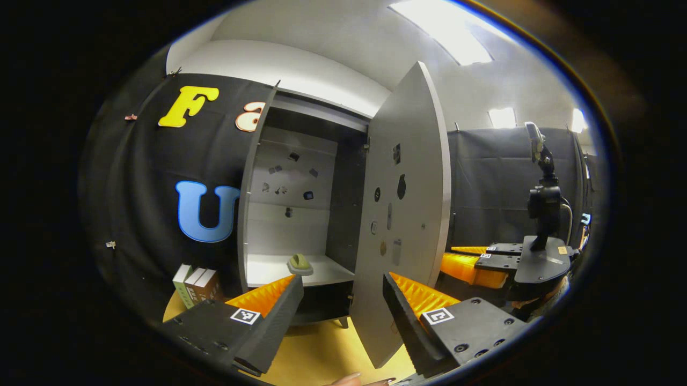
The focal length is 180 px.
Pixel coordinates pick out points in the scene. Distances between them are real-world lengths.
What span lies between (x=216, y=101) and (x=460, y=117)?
5.825 ft

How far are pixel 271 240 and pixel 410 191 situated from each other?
58.6 cm

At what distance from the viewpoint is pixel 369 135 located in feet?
1.843

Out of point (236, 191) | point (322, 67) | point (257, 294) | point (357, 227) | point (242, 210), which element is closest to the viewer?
point (257, 294)

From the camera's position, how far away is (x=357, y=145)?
0.642 metres

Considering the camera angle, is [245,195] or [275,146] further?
[275,146]

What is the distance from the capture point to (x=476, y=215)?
0.973 m

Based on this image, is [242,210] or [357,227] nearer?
[242,210]

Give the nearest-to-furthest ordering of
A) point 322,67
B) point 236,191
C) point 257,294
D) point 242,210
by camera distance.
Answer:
point 257,294
point 242,210
point 236,191
point 322,67

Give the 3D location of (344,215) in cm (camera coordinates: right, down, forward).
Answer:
(0.8, 8.4, 65.5)

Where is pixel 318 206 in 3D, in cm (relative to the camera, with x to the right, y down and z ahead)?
(-10.6, 5.1, 76.0)

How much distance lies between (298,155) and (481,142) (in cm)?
143.8

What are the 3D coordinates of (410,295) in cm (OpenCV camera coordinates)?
(5.0, 8.3, 9.8)

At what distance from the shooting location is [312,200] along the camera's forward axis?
0.748m

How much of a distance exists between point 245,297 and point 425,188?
0.299 m

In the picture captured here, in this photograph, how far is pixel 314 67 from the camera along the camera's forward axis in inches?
40.33

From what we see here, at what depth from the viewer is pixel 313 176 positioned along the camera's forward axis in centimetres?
75.1

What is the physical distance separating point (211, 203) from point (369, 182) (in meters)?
0.696

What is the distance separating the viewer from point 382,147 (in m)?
0.454

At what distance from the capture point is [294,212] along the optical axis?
70.5 cm

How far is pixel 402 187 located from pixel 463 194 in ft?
3.095

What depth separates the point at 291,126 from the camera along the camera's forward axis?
0.619m

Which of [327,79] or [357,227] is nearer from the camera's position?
[357,227]
